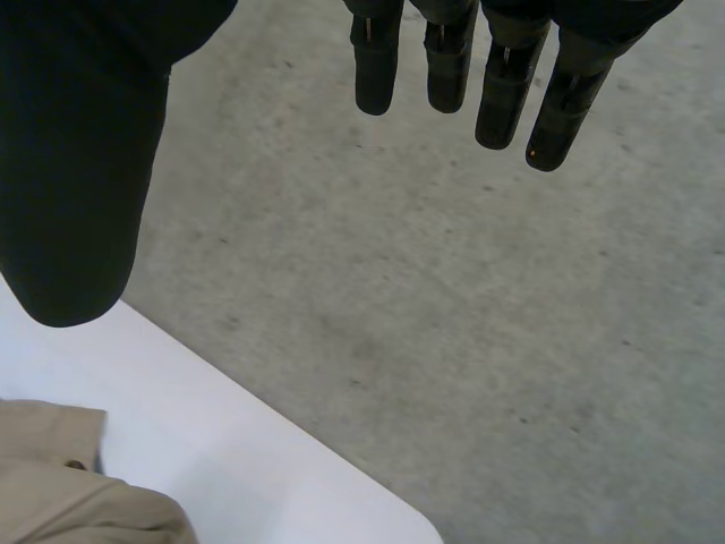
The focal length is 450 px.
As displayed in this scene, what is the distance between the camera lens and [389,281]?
63.8cm

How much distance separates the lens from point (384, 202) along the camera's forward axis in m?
0.625

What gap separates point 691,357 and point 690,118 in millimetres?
321

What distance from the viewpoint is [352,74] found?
0.607 metres

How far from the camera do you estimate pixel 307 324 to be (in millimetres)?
655

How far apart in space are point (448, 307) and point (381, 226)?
0.490 ft

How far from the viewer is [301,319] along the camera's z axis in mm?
655

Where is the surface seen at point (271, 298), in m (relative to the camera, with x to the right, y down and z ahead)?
(-0.128, 0.044, 0.655)

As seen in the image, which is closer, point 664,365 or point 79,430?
point 79,430

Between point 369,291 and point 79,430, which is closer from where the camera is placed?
point 79,430

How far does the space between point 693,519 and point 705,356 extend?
24.1 centimetres

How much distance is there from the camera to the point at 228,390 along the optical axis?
64.4 cm

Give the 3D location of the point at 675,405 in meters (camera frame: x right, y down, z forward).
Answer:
(0.445, 0.192, 0.619)

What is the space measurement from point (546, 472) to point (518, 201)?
1.303ft

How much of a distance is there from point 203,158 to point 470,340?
1.519 ft

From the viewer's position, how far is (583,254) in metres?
0.609

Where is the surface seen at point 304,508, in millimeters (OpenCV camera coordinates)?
(-67, 296, 547)

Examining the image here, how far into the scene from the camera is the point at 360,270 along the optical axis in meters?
0.639

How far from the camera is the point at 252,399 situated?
660 mm

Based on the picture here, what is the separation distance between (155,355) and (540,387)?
540 millimetres
